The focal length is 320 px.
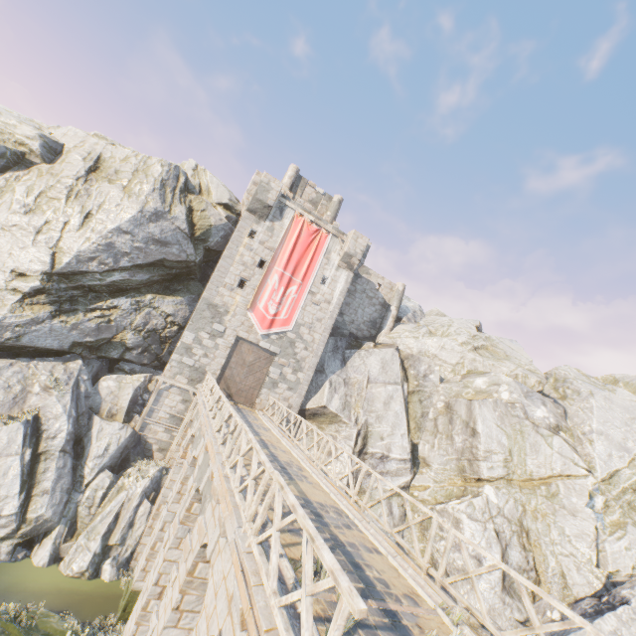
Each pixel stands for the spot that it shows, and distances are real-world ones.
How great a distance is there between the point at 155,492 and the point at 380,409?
14875 mm

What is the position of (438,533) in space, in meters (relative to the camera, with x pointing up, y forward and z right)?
(-12.36, 18.27, 6.94)

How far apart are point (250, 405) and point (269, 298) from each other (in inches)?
285

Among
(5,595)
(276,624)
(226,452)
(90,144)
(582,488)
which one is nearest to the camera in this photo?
(276,624)

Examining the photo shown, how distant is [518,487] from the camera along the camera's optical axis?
723 inches

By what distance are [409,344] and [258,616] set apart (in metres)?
25.1

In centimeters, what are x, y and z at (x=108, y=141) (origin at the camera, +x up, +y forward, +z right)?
(1262, 2275, -1497)

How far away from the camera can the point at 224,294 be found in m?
20.5

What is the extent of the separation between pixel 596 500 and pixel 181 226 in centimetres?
2809

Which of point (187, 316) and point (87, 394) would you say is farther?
point (187, 316)

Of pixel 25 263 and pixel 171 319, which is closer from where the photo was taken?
pixel 25 263

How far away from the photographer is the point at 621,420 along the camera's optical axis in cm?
1948

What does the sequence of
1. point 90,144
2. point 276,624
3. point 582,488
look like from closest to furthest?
point 276,624, point 582,488, point 90,144

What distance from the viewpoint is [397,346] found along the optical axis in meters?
26.8

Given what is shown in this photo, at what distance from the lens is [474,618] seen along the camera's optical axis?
5.88 metres

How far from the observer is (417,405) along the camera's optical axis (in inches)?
960

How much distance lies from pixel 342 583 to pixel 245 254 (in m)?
19.9

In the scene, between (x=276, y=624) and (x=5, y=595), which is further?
(x=5, y=595)

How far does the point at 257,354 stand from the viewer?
2142cm

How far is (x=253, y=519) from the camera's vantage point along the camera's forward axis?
6.19 metres

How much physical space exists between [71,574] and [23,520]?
10.2 feet

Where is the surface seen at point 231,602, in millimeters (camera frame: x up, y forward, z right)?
(-4746, 5301, -1449)

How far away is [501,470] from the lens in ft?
62.4
